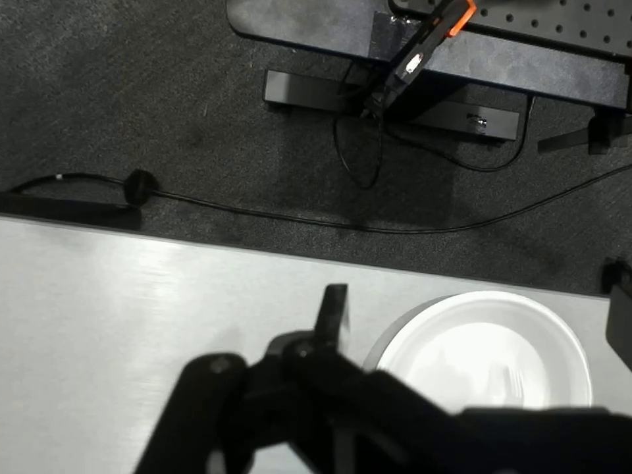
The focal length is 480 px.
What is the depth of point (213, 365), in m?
0.11
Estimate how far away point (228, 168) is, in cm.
118.2
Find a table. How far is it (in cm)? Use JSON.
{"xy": [118, 263], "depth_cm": 42.1}
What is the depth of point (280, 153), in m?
1.20
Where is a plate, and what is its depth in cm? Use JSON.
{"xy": [473, 356], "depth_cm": 48.8}
